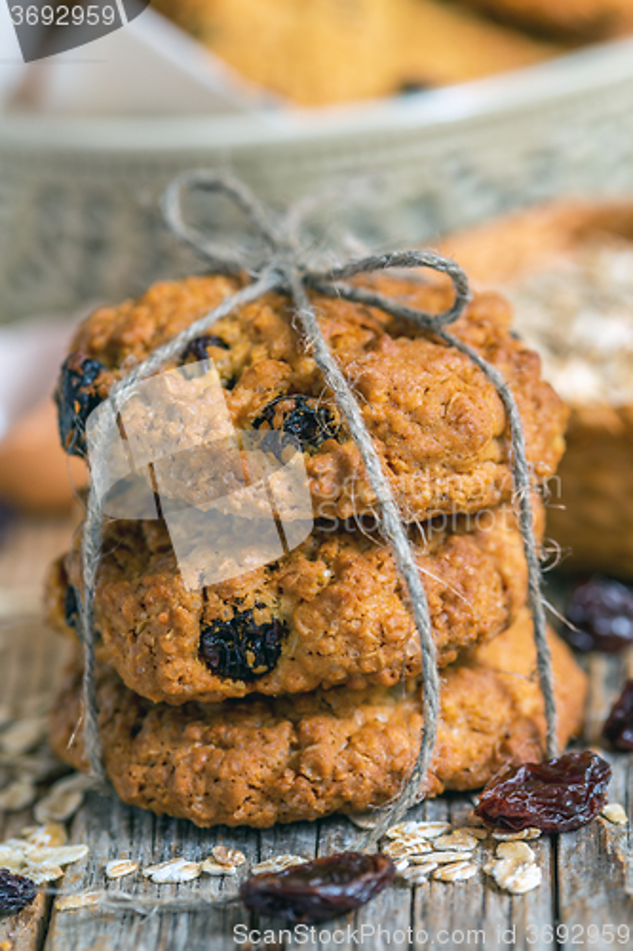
Can you estimate how wide the stack of oatmeal cookies actually is? Report lengths in inches.

3.1

What is the true length of the dark raisin at (318, 887), not its size in pixels? Report lengths in inches.

0.8

real length of the oatmeal cookie at (320, 740)? Report lengths in inches.

2.9

What distance is the dark raisin at (318, 887) from the camera at? Report lengths in inches.

7.7

